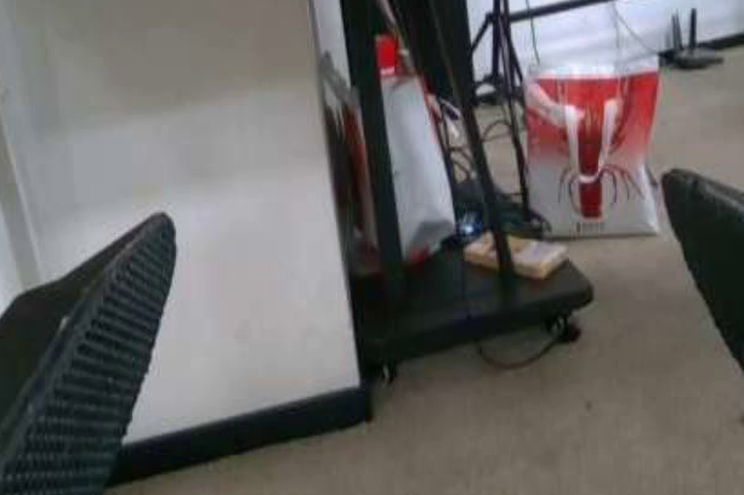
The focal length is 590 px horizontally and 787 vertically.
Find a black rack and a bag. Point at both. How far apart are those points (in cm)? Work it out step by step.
Black rack: pixel (436, 303), depth ≈ 110.5 cm
Bag: pixel (590, 113), depth ≈ 135.4 cm
Offset in the image plane ≈ 47.7 cm
Depth offset = 135.4 - 110.5 = 24.9 cm
Total distance = √(offset in the image plane² + depth offset²) = √(47.7² + 24.9²) = 53.8 cm
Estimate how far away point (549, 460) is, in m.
0.84
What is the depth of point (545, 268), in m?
1.10
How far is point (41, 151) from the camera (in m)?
0.88
